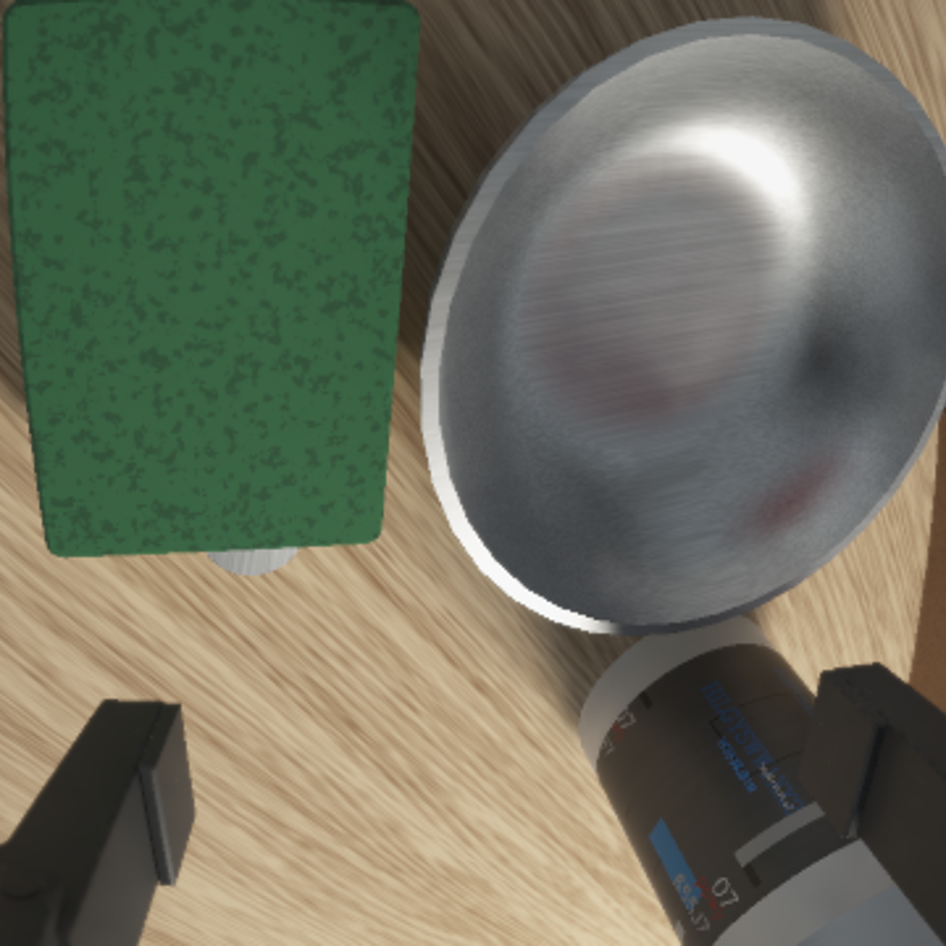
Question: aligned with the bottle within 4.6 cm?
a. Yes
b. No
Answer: b

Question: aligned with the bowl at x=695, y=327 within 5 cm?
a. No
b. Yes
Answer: a

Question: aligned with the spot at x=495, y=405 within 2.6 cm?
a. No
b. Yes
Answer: a

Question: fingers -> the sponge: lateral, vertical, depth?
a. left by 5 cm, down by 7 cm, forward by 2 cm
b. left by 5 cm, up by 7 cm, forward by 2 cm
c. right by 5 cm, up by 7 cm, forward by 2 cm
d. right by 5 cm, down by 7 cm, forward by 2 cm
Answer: b

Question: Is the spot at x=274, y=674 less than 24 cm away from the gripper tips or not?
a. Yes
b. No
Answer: a

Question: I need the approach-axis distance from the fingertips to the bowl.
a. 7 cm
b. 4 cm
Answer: a

